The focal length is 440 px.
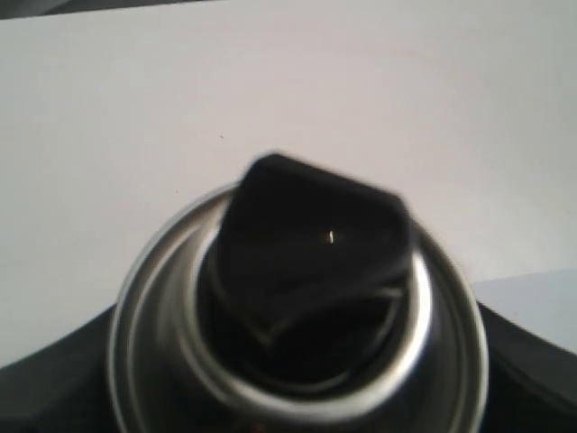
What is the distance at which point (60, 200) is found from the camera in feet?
0.982

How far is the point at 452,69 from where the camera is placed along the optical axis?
363 mm

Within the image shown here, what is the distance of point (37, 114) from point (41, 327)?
0.554 feet

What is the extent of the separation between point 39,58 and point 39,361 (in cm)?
36.7

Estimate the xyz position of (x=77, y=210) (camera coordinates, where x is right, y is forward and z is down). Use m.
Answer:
(-0.138, 0.295, 0.009)

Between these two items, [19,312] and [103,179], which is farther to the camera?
[103,179]

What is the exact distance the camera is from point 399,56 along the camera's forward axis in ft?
1.219

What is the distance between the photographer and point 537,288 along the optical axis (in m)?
0.260

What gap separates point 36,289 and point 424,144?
10.66 inches

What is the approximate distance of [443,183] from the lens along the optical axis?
0.305 metres

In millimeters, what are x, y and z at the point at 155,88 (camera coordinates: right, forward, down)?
(-104, 353, -85)

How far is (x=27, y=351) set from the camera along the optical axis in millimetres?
248

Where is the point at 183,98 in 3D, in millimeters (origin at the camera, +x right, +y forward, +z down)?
(-81, 348, -76)

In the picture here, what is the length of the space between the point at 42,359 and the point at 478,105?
34.0 cm

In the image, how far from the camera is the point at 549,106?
1.117 feet

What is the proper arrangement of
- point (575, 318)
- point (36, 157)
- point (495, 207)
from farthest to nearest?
point (36, 157) → point (495, 207) → point (575, 318)

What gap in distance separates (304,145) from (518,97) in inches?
6.79

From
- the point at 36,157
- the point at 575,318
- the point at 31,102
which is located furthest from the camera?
the point at 31,102

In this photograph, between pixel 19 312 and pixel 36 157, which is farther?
pixel 36 157

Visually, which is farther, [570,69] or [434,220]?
[570,69]

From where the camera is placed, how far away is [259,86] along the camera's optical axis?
35.4 centimetres

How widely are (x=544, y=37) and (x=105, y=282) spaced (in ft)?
1.295

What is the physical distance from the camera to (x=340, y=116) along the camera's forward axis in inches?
13.27
